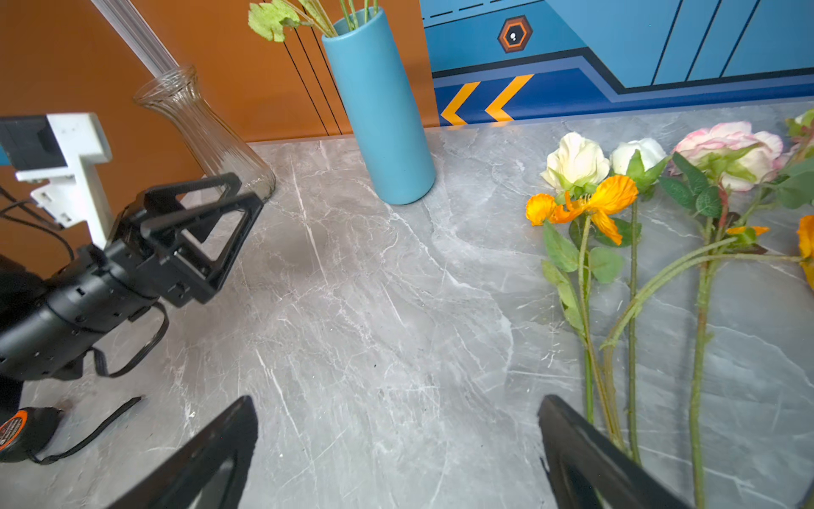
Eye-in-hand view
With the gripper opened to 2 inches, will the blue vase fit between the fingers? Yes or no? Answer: No.
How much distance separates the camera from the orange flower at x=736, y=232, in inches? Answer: Approximately 10.2 inches.
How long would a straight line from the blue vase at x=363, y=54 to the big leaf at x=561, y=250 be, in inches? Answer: Approximately 10.7 inches.
